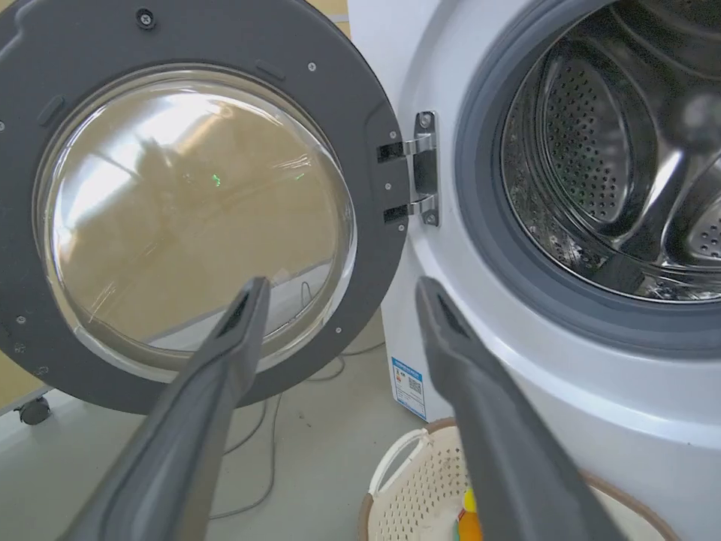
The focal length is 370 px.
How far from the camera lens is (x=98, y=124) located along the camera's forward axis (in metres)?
0.292

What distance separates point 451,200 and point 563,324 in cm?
18.8

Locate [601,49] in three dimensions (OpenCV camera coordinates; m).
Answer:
(0.389, -0.358, 0.598)

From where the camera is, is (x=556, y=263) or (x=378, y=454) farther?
(x=378, y=454)

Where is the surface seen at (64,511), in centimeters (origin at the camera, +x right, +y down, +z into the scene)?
(-52.3, 42.7, 59.1)

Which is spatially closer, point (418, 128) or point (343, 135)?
point (343, 135)

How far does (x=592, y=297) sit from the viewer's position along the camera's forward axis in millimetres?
420

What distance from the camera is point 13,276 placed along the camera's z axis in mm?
305

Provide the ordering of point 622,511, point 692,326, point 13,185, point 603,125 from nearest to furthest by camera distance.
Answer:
point 13,185
point 692,326
point 622,511
point 603,125

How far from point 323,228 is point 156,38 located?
0.712ft

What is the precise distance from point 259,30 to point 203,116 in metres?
0.092

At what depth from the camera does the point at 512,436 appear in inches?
2.64

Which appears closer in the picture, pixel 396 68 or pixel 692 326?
pixel 692 326

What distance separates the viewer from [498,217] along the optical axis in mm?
459

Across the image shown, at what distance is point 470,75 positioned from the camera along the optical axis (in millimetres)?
381

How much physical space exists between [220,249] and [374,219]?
18.0 cm

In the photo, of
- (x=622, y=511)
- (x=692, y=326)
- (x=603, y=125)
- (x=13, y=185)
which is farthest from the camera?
(x=603, y=125)

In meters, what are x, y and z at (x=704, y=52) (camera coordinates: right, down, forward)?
(0.475, -0.301, 0.504)

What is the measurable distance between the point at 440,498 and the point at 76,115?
0.647 m

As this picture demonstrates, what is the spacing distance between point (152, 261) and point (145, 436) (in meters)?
0.320

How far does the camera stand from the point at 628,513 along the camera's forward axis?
0.396 m

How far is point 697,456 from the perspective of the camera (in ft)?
1.122

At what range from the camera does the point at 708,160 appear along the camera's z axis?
0.551 meters
